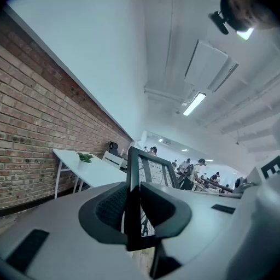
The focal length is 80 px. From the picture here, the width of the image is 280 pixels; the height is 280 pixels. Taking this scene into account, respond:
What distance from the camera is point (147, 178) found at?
0.422ft

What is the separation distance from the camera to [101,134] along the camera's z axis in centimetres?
139.6

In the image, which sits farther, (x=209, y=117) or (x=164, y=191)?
(x=209, y=117)

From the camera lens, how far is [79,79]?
50.5 cm

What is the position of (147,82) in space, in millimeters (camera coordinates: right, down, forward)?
(270, -1774, 2292)

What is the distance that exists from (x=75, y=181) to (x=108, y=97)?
134.3 cm

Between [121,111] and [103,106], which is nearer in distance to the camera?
[103,106]

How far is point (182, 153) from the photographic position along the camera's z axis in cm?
455.4

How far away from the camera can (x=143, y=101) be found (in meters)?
2.721

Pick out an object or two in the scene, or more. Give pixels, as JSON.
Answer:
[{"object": "brick wall", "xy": [6, 136]}]

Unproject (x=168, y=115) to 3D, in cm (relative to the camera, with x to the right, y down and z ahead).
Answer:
(127.5, -109.4, 360.2)

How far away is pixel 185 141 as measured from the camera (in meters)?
3.477

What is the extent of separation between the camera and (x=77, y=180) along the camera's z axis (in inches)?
38.84

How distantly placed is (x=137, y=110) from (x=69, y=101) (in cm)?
199.4

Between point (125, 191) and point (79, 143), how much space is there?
1.151m

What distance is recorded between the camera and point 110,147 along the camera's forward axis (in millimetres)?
1649

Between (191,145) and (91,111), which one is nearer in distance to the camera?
(91,111)

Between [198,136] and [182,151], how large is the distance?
4.802 ft
